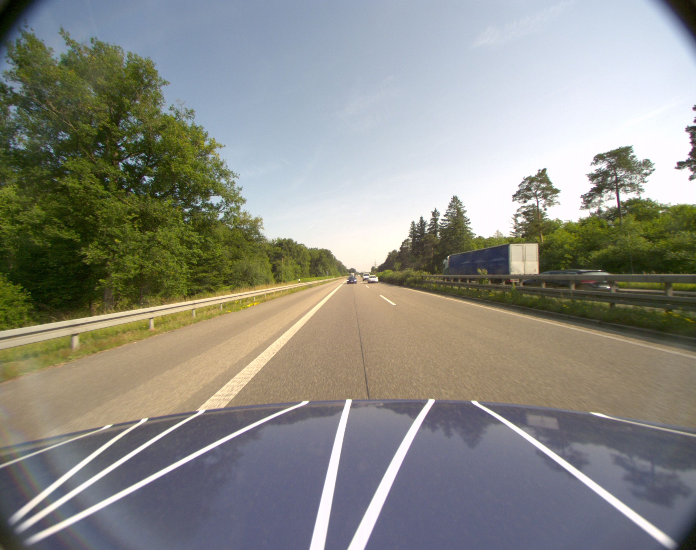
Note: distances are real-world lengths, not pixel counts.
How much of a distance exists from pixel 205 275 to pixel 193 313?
54.8ft

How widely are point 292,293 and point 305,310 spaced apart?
11.0m

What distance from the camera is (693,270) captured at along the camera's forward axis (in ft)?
74.8

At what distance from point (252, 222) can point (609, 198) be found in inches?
2389

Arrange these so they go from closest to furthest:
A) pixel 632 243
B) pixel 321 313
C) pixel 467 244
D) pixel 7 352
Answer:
pixel 7 352 → pixel 321 313 → pixel 632 243 → pixel 467 244

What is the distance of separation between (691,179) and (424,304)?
55658mm

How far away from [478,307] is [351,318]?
6.18 metres

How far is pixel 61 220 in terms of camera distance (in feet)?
43.0

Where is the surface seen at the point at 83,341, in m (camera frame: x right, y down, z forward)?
(-6.84, 1.64, 6.29)

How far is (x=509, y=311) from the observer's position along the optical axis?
10.1 meters

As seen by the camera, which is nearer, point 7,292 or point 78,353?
point 78,353

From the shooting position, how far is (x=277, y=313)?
1133cm

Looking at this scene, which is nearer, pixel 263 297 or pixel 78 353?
pixel 78 353

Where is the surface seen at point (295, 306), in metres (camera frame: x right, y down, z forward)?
(-3.07, 1.62, 13.88)

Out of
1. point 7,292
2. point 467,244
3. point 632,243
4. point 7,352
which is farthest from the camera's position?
point 467,244

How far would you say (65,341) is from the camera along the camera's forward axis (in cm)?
505

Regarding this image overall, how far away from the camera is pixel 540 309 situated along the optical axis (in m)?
8.74

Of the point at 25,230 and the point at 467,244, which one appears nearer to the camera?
the point at 25,230

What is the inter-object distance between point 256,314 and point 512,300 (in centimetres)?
1152

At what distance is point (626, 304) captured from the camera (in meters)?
6.78

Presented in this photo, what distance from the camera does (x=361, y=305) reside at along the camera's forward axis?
13499mm

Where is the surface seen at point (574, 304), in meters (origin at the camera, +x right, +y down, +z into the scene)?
(7.26, 0.86, 7.87)

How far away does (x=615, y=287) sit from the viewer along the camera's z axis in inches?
298
